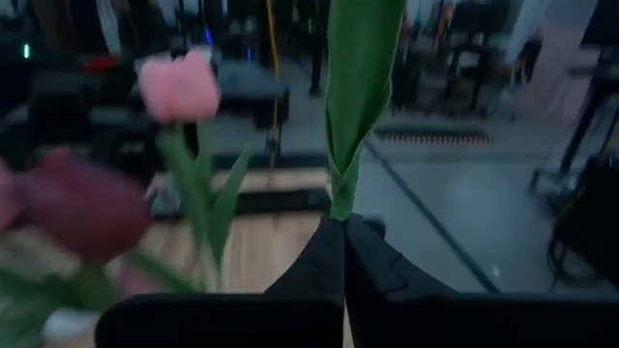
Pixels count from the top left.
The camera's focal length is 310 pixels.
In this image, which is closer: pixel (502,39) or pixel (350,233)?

pixel (350,233)

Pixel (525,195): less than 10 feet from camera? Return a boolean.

true

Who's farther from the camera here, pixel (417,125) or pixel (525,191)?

pixel (417,125)

